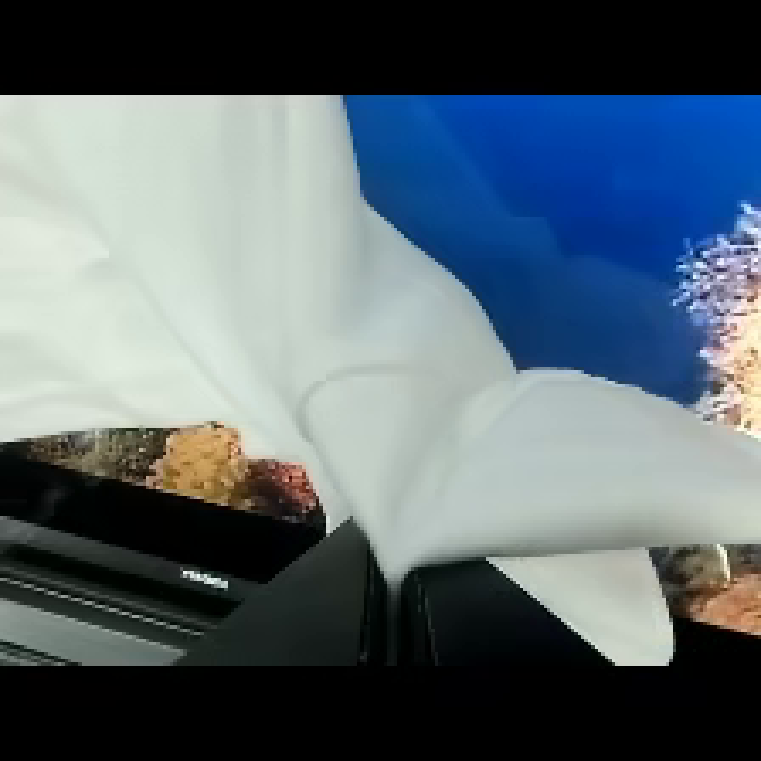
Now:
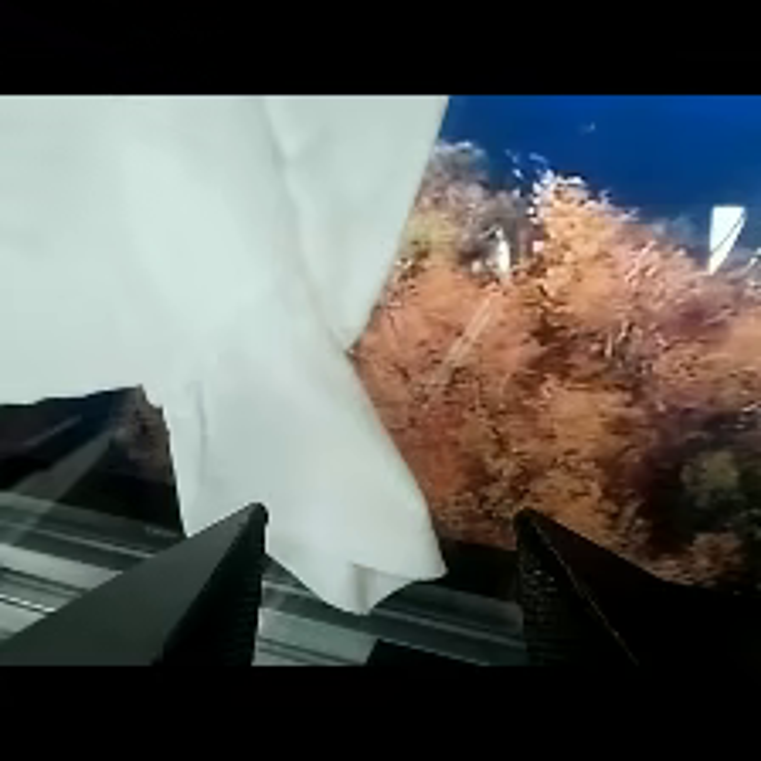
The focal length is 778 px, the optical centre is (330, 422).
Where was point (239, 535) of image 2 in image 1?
on the gripper
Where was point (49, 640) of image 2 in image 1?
on the gripper
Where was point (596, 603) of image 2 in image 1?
on the gripper
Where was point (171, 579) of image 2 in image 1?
on the gripper
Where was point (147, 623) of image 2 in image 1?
on the gripper
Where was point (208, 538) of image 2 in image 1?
on the gripper
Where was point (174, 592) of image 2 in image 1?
on the gripper
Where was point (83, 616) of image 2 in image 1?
on the gripper
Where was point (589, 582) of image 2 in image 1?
on the gripper
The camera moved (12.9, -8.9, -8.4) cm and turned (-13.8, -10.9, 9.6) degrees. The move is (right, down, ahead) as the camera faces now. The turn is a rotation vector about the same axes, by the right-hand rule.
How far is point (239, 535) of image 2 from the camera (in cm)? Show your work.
Same point in image 1: it moves with the camera, so can't triangulate
Depth by eye ≈ 15.3 cm
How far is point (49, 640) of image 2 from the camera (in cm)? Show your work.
Same point in image 1: it moves with the camera, so can't triangulate
Depth by eye ≈ 10.8 cm
